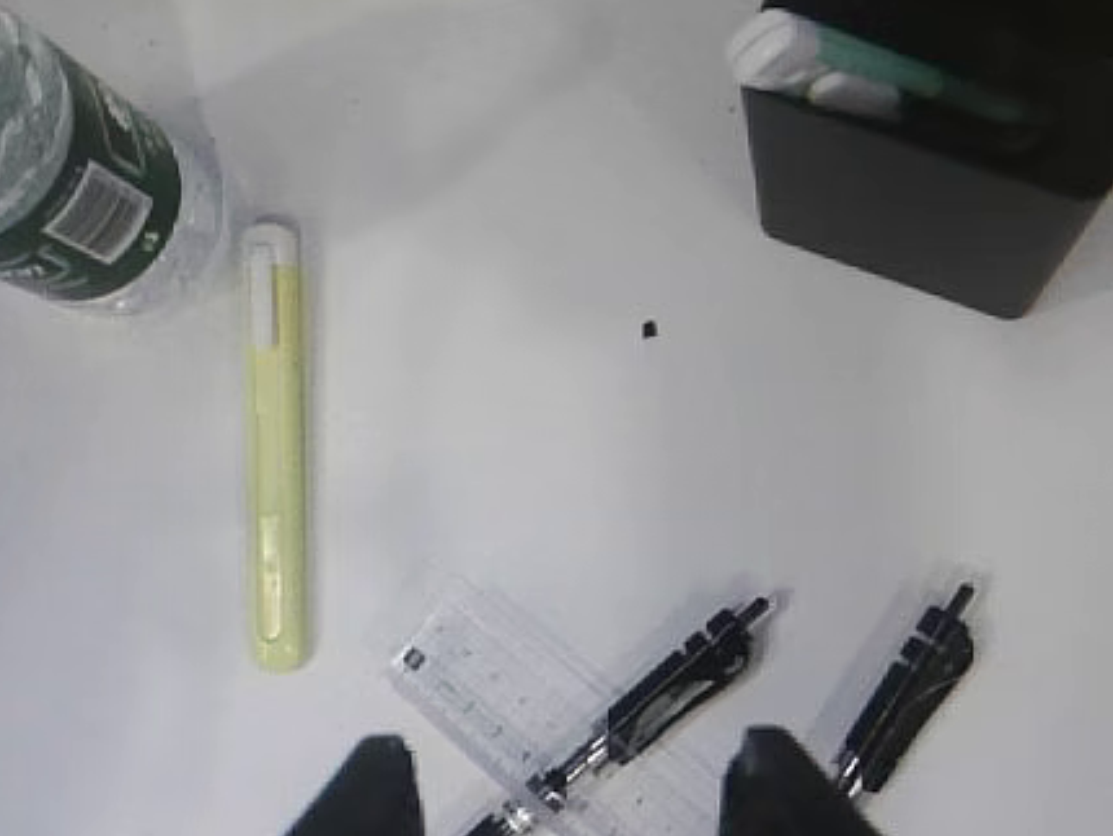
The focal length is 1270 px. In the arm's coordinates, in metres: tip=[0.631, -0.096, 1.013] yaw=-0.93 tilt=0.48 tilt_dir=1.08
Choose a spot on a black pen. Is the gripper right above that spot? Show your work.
Black pen: pixel (938, 653)
Going straight down, the gripper lands at: (723, 598)
Gap right in the image ≈ 0.055 m
Gap up in the image ≈ -0.012 m
Image right, in the arm's axes = (cos(yaw), sin(yaw)) = (cos(-0.93), sin(-0.93)) = (0.598, -0.802)
Image up, in the arm's axes = (-sin(yaw), cos(yaw)) = (0.802, 0.598)
Move = gap right × image right + gap up × image up = 0.055 × (0.598, -0.802) + (-0.012) × (0.802, 0.598) = (0.023, -0.051) m
Goal = tip + move = (0.631, -0.096) + (0.023, -0.051) = (0.654, -0.147) m
Distance to move = √(0.023² + (-0.051)²) = 0.056 m
Lined up (within 0.02 m)? 0.056 ≥ 0.02, so no
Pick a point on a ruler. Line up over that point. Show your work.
Ruler: pixel (495, 682)
Going straight down, the gripper lands at: (723, 598)
Gap right in the image ≈ -0.062 m
Gap up in the image ≈ -0.023 m
Image right, in the arm's axes = (cos(yaw), sin(yaw)) = (cos(-0.93), sin(-0.93)) = (0.598, -0.802)
Image up, in the arm's axes = (-sin(yaw), cos(yaw)) = (0.802, 0.598)
Move = gap right × image right + gap up × image up = -0.062 × (0.598, -0.802) + (-0.023) × (0.802, 0.598) = (-0.056, 0.036) m
Goal = tip + move = (0.631, -0.096) + (-0.056, 0.036) = (0.575, -0.060) m
Distance to move = √((-0.056)² + 0.036²) = 0.067 m
Lined up already (within 0.02 m)? 0.067 ≥ 0.02, so no
